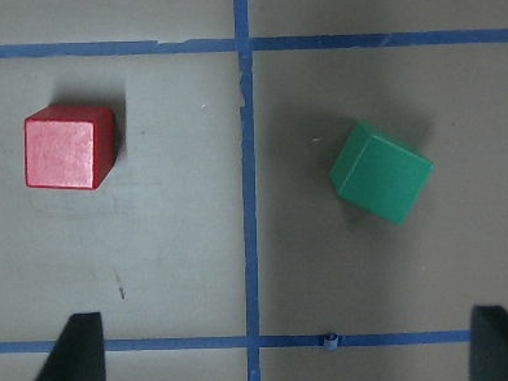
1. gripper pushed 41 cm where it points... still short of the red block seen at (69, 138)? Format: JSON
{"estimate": false}
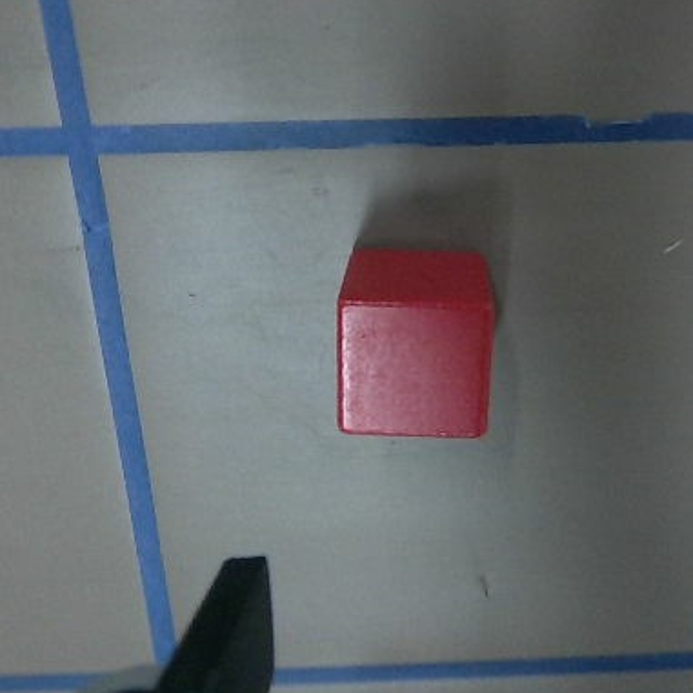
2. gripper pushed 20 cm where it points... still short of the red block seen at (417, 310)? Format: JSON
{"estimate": false}
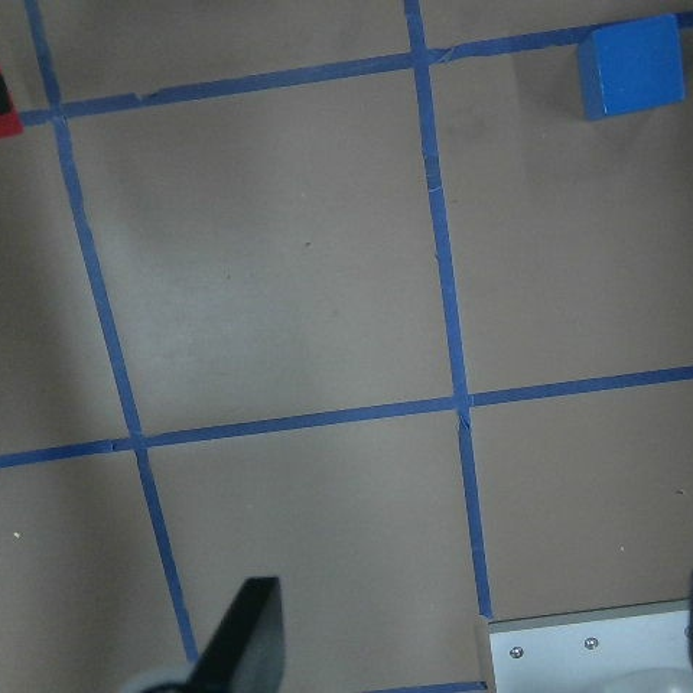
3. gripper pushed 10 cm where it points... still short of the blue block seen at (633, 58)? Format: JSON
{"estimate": true}
